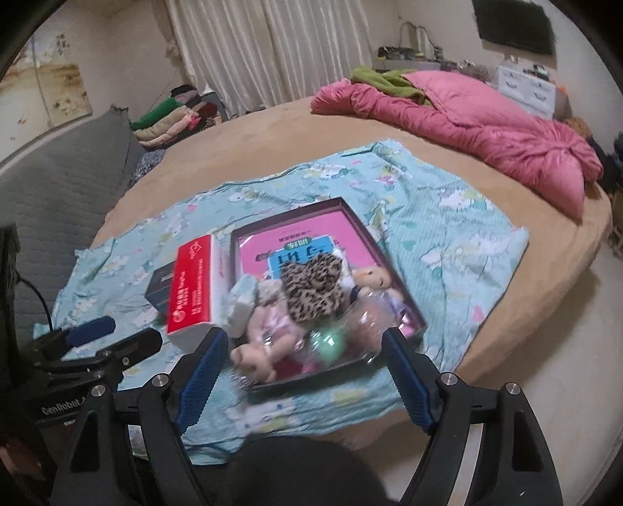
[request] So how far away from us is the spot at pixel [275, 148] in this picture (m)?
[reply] 0.810
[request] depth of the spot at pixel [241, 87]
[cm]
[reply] 210.9
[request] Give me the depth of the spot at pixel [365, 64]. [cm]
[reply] 221.0
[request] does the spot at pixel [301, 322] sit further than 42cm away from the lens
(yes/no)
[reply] No.
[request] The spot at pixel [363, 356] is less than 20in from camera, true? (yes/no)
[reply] Yes.
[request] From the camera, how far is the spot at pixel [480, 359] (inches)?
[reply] 9.9
